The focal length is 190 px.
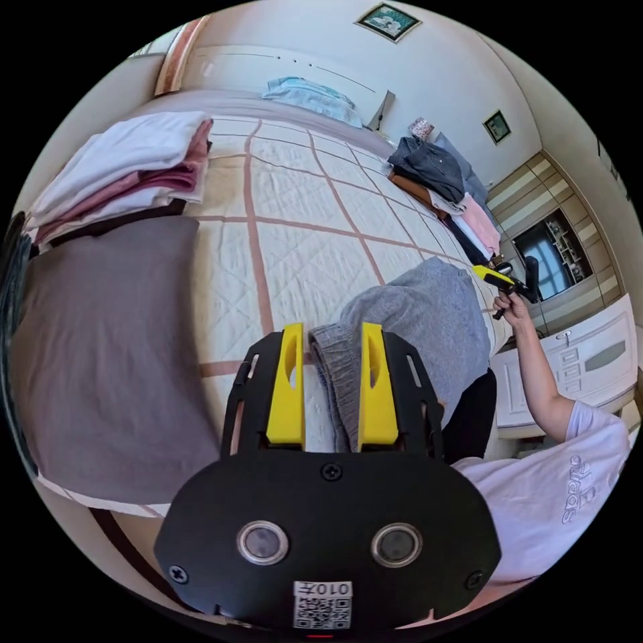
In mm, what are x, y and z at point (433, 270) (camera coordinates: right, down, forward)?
(275, -146, 414)

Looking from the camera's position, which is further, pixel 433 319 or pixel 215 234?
pixel 433 319

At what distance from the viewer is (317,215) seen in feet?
1.114

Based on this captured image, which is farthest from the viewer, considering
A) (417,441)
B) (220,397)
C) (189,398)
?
(220,397)

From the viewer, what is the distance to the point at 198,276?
0.663ft

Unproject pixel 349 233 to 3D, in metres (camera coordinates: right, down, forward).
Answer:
(0.052, -0.196, 0.358)

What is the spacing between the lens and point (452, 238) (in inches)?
28.98

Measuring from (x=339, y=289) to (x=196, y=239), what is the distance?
0.230 metres

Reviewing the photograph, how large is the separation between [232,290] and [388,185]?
767 millimetres

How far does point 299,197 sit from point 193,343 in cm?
34.9

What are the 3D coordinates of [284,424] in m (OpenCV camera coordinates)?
(-0.015, 0.037, 0.066)

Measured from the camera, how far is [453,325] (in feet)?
1.256

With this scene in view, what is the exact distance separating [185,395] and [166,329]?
6.4cm

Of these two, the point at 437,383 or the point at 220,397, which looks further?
the point at 437,383

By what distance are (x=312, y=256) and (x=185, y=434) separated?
0.952ft

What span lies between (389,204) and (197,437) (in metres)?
0.724

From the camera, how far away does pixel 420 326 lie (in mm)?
313

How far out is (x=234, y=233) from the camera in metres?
0.246

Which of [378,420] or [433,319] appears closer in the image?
[378,420]

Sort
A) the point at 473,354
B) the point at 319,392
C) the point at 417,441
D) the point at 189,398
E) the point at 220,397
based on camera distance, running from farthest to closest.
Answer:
the point at 473,354
the point at 319,392
the point at 220,397
the point at 189,398
the point at 417,441

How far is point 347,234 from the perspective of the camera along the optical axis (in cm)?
35.4

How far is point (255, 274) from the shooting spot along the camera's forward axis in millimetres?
237

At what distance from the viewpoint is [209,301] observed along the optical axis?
19.9 centimetres
